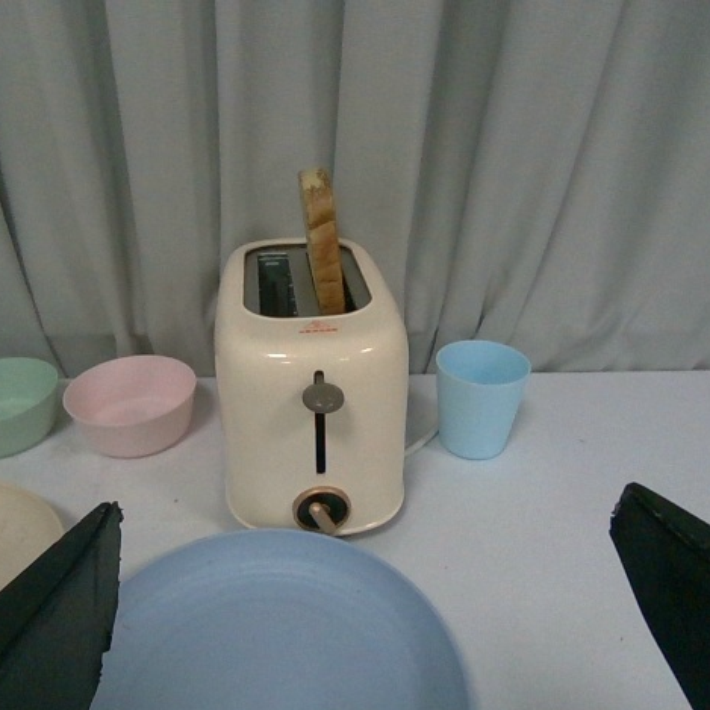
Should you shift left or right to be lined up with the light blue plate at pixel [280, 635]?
Left.
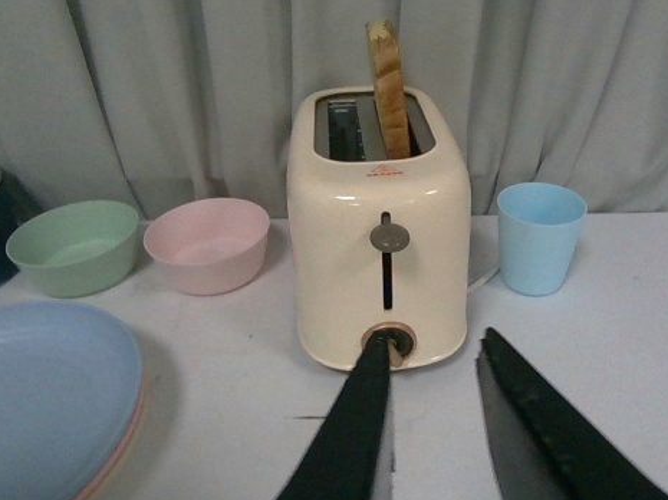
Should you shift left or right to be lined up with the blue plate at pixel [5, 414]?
Left.
